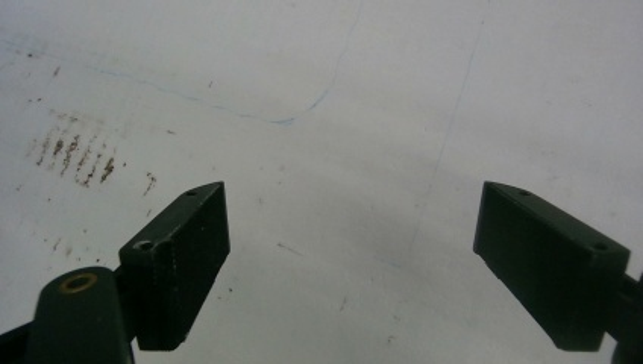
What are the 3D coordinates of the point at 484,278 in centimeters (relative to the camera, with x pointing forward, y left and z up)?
(15.7, -7.8, -4.6)

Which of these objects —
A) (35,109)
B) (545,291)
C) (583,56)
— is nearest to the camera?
(545,291)

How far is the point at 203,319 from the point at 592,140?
219mm

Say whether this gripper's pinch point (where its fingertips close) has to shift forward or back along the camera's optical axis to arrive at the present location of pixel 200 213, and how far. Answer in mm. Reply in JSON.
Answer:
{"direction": "back", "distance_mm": 30}

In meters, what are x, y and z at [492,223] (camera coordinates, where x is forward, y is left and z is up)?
(0.095, -0.049, -0.012)

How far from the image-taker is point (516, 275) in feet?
0.279

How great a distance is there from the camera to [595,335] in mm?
68

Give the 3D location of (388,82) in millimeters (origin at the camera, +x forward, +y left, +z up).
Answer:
(190, -39, 57)

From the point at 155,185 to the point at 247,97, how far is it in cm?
7.8

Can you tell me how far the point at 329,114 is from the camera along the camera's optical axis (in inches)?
7.55

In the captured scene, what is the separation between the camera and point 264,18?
0.216 meters

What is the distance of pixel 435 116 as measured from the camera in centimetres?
18.0

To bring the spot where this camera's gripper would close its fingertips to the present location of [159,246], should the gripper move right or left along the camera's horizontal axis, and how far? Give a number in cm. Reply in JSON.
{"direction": "left", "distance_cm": 4.1}

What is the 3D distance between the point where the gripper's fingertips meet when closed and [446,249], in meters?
0.079

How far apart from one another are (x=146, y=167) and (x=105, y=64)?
90 millimetres

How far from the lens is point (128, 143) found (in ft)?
0.693

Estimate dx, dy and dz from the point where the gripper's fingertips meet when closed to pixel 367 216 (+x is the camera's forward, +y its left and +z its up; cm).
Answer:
(6.2, -1.6, -1.2)

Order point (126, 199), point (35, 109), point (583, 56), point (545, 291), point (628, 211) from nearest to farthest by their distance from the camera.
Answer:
1. point (545, 291)
2. point (628, 211)
3. point (583, 56)
4. point (126, 199)
5. point (35, 109)

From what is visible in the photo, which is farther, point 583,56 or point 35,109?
point 35,109

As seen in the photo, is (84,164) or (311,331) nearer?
(311,331)

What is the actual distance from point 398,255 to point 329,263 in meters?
0.035

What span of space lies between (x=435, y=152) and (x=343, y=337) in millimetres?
106

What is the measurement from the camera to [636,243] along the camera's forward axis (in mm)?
149

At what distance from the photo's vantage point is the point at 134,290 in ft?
0.219

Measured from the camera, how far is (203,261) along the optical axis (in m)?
0.084

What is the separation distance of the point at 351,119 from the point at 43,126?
21.4 centimetres
